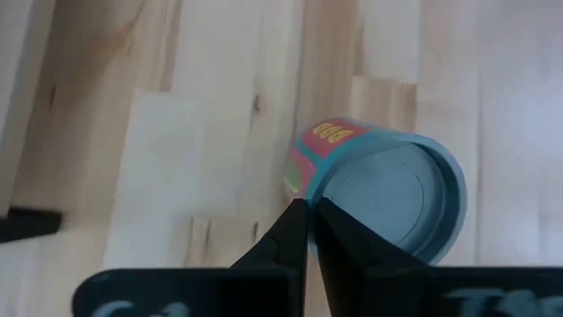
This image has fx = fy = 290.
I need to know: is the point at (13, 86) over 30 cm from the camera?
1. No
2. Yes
1
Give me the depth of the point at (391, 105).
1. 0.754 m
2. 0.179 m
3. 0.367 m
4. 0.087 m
2
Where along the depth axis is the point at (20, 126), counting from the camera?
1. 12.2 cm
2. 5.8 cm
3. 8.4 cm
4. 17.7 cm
1
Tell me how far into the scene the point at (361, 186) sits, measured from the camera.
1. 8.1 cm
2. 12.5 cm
2
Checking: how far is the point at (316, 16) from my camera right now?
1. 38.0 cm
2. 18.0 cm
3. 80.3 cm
2
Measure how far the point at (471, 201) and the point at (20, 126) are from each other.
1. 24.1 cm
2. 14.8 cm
1
